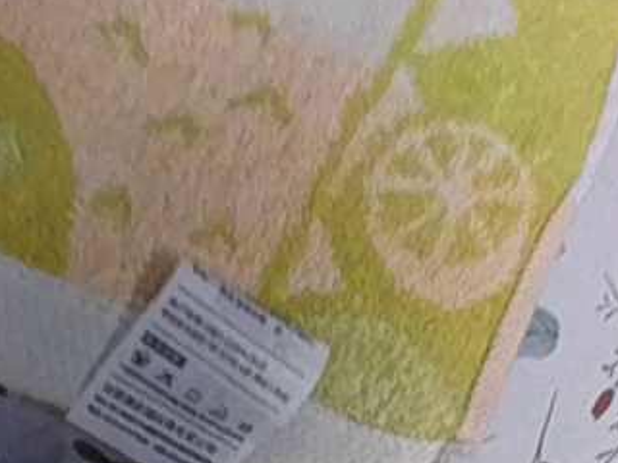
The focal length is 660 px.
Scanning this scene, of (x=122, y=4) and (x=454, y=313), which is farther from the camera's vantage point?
(x=454, y=313)

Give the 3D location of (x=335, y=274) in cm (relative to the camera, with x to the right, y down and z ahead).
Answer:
(0.5, 0.8, 11.7)

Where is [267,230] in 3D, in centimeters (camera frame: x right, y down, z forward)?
(-0.7, 0.0, 11.2)

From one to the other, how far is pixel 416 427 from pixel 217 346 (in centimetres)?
4.6

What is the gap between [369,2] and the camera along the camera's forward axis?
0.116 m

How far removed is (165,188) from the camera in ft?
0.345

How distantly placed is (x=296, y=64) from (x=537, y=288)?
0.233 ft

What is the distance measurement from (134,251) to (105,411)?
0.095 ft

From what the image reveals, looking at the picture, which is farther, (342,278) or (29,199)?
(342,278)

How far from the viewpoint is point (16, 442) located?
0.108 meters

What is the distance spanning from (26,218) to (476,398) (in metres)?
0.095

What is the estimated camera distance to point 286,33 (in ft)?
0.365

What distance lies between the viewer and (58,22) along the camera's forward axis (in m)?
0.095

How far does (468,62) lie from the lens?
0.122m

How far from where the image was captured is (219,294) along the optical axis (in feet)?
0.355

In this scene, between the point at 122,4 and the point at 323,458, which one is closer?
the point at 122,4

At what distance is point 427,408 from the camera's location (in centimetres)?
12.7

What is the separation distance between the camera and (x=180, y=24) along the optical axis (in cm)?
10.4

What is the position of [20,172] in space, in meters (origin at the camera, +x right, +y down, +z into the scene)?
(-0.045, -0.009, 0.096)

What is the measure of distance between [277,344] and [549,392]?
0.072m
